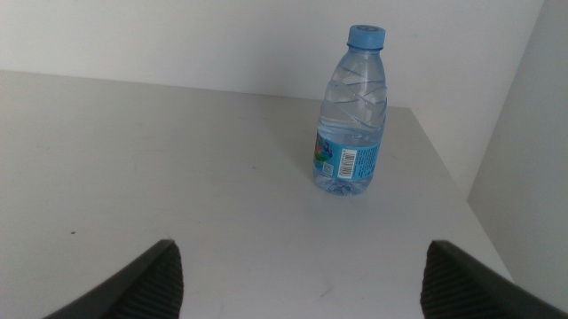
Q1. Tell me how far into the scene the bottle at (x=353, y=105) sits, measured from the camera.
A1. 37.4 centimetres

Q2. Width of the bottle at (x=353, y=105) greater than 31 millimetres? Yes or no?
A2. Yes

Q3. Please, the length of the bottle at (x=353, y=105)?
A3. 16.6 centimetres

